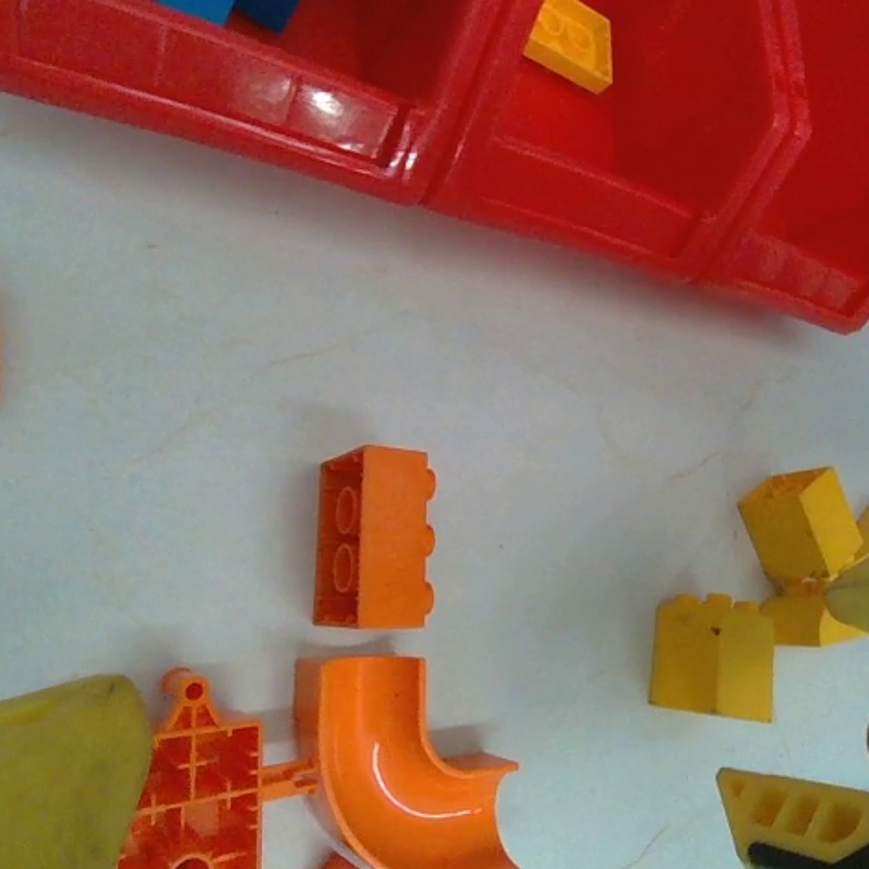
### From the camera's view, to reach the curved orange lego at (x=414, y=812), which way must the block at (x=713, y=644) travel horizontally? Format: JSON
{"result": "left"}

### Is the block at (x=713, y=644) narrow enough for the fingers, given they open to 0.7 in? Format: JSON
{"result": false}

### To get the curved orange lego at (x=414, y=812) onto the block at (x=713, y=644), is the required image direction down or up? Format: JSON
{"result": "up"}

